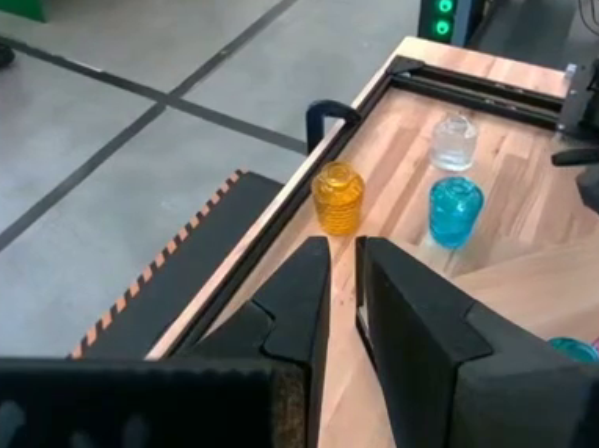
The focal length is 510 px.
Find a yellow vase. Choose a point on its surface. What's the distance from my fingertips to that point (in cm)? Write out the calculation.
Where the fingertips would meet: at (353, 261), depth ~ 11.0 cm
Yellow vase: at (339, 185), depth ~ 67.9 cm
Ahead = object depth - fingertip depth = 67.9 - 11.0 = 56.9 cm
Right of the fingertips ~ 3.5 cm
Down from the fingertips ~ -0.1 cm
Distance = sqrt(ahead**2 + right**2 + down**2) = sqrt(56.9**2 + 3.5**2 + (-0.1)**2) = 57.0 cm
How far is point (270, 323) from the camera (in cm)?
6.7
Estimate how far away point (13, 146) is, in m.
2.27
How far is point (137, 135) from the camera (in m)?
2.28
